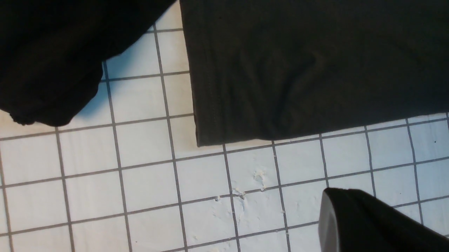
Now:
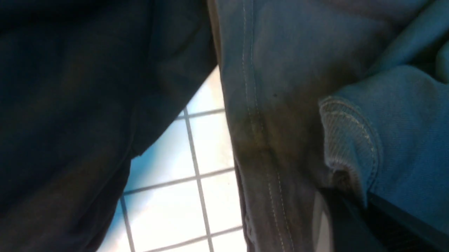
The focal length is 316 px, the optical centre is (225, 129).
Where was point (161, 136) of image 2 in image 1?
[136, 44]
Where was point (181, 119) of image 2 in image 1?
[151, 33]
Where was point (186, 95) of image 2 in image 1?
[155, 14]
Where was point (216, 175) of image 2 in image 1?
[175, 74]
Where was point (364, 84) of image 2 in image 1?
out of view
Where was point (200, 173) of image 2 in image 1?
[163, 72]
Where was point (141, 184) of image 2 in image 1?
[121, 75]
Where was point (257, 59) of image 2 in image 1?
out of view
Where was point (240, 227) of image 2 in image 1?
[192, 113]
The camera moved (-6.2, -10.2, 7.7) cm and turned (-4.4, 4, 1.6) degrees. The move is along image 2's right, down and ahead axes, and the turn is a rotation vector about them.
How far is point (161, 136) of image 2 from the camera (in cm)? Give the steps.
Match in image 1: (136, 44)
Lens distortion: small
Corrected for the turn = (136, 44) rotated by (4.4, -4, -1.6) degrees = (106, 18)
Disparity in y = 18 - 136 = -118 px
Pixels from centre = 18 - 129 = -111 px
Depth = (focal length * move down - pixels from centre * move ahead) / disparity = (316 * (-10.2) - (-111) * 7.7) / (-118) = (-3223.2 - (-854.7)) / (-118) = -2368.5 / (-118) = 20.1 cm
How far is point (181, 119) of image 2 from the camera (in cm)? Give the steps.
Match in image 1: (151, 33)
Lens distortion: small
Corrected for the turn = (151, 33) rotated by (4.4, -4, -1.6) degrees = (122, 6)
Disparity in y = 6 - 119 = -113 px
Pixels from centre = 6 - 129 = -123 px
Depth = (focal length * move down - pixels from centre * move ahead) / disparity = (316 * (-10.2) - (-123) * 7.7) / (-113) = (-3223.2 - (-947.1)) / (-113) = -2276.1 / (-113) = 20.1 cm
